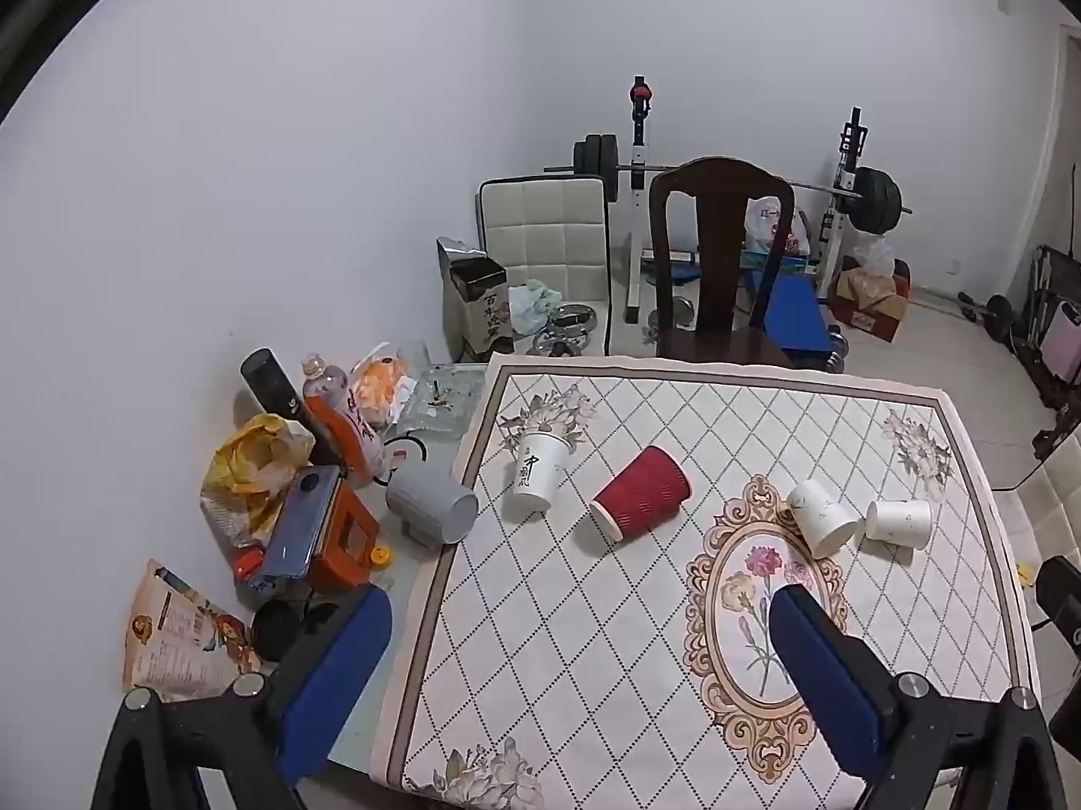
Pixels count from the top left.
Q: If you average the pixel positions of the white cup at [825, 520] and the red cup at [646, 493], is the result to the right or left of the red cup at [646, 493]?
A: right
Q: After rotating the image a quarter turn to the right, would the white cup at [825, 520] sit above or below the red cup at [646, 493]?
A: below
